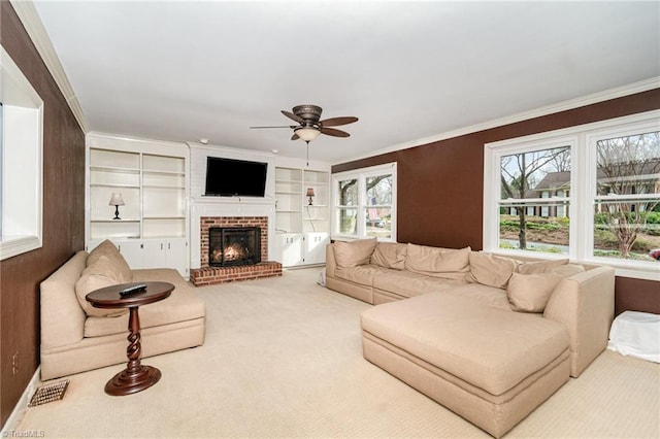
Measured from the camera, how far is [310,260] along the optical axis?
744 centimetres

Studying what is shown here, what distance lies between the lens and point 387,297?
4180 mm

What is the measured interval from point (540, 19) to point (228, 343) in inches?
145

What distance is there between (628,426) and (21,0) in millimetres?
4508

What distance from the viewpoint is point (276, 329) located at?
135 inches

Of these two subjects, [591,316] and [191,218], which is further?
[191,218]

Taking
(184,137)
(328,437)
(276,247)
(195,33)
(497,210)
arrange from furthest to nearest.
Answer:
(276,247) > (184,137) > (497,210) > (195,33) > (328,437)

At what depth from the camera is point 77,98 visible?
349cm

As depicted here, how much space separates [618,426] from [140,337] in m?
3.43

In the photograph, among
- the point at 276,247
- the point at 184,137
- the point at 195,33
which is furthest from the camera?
the point at 276,247

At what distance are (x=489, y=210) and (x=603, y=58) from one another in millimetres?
2159

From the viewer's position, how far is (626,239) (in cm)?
323

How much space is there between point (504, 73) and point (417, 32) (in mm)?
1179

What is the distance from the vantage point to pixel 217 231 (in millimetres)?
6129

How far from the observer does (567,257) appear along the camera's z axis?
11.8 ft

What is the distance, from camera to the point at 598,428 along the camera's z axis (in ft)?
6.03

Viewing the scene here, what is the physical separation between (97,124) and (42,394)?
152 inches

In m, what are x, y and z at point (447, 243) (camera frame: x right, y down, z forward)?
(1.87, 0.39, 4.86)

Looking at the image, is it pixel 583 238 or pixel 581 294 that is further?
pixel 583 238

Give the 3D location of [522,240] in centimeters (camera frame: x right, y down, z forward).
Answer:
(259, 28, 409)

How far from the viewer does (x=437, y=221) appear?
4988 mm

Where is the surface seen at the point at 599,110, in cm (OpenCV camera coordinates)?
(292, -118, 329)

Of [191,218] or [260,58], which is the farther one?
[191,218]
